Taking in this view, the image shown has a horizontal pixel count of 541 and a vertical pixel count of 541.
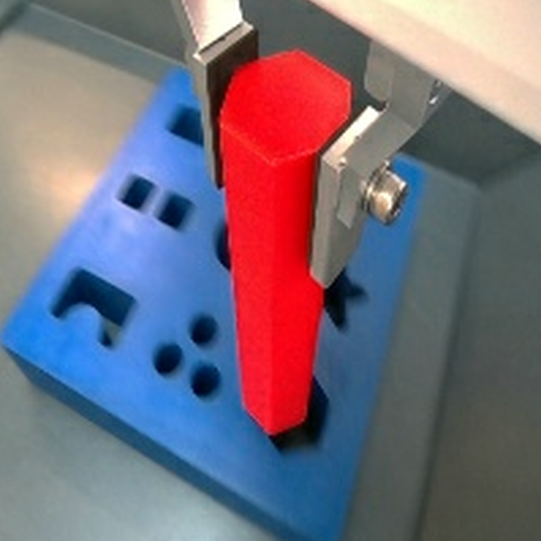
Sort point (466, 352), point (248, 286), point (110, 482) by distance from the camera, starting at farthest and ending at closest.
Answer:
point (466, 352) → point (110, 482) → point (248, 286)

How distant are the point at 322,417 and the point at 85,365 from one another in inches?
5.79

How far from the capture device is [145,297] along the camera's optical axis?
0.277 m

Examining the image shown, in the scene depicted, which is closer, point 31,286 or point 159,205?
point 31,286

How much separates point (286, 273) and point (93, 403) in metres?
0.165

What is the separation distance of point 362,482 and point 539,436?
105 mm

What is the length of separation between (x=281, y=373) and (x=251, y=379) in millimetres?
22

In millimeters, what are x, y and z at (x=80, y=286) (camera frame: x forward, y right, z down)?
(294, -134, 9)

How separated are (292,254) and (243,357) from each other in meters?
0.067

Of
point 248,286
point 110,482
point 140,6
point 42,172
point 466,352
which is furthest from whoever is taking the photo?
point 140,6

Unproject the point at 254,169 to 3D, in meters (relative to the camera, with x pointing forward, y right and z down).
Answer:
(0.117, -0.005, -0.021)

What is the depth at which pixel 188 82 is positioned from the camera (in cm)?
37.3

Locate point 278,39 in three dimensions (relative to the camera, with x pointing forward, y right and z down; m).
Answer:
(0.405, 0.007, -0.162)

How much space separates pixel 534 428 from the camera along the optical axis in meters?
0.244

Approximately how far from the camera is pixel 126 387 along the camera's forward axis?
9.81 inches

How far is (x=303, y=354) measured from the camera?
0.592ft

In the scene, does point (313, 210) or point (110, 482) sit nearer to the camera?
point (313, 210)

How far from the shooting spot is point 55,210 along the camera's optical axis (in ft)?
1.214

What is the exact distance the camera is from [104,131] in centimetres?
41.6

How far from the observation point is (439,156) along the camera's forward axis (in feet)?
1.314

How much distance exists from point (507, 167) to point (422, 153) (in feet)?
0.233

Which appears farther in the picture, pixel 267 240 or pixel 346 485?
pixel 346 485

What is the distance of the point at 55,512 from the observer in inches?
10.29
